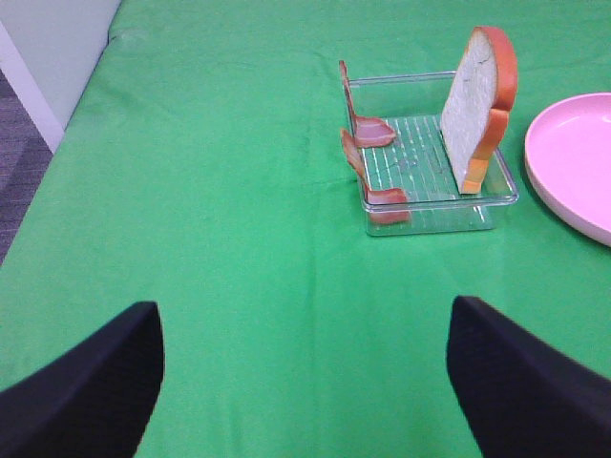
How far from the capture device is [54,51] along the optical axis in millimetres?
557

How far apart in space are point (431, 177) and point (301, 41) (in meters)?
0.310

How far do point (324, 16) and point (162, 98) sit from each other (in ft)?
0.928

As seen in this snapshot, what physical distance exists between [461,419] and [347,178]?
0.248 m

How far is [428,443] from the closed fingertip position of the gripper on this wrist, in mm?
259

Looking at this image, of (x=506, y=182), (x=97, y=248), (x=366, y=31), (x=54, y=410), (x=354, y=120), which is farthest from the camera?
(x=366, y=31)

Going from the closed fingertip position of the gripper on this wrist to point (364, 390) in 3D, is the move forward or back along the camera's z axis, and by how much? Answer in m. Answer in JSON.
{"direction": "forward", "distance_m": 0.231}

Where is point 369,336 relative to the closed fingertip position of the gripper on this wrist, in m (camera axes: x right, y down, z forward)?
(0.053, 0.071, 0.258)

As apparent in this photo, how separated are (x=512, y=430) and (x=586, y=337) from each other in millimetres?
338

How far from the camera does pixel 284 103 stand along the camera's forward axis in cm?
58.2

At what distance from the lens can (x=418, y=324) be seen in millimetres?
383

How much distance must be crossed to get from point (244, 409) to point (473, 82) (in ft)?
1.122

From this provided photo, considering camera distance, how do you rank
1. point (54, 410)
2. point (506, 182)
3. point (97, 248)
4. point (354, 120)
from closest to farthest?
1. point (54, 410)
2. point (506, 182)
3. point (97, 248)
4. point (354, 120)

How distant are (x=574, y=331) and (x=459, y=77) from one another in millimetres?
255

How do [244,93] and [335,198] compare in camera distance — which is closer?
[335,198]

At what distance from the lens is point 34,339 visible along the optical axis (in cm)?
39.1

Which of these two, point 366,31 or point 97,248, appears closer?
point 97,248

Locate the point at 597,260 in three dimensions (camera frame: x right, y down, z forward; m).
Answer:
(0.256, 0.046, 0.415)

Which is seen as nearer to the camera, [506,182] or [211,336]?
[211,336]

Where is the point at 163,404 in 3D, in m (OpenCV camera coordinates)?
(-0.104, 0.145, 0.352)

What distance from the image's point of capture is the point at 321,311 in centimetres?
39.5

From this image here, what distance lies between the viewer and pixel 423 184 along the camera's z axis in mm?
481

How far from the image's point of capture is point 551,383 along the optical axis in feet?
0.259

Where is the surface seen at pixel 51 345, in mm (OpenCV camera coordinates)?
(-205, 112, 387)

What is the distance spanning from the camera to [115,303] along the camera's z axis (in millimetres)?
409

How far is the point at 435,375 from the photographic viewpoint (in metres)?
0.357

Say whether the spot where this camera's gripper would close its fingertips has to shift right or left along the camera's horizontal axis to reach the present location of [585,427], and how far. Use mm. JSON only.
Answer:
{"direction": "right", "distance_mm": 40}
